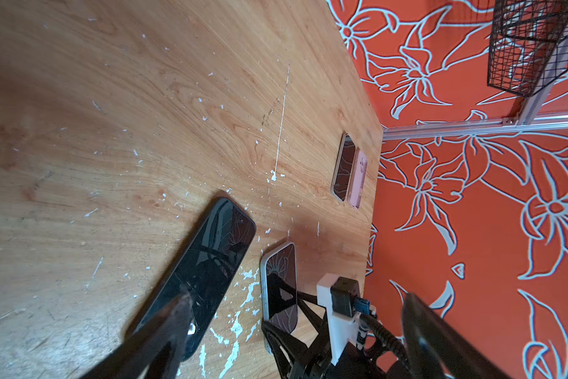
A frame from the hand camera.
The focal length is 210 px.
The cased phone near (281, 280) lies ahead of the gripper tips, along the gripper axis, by 17.6 centimeters.
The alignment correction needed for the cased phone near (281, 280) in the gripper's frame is 1.4 centimeters left and 19.1 centimeters down.
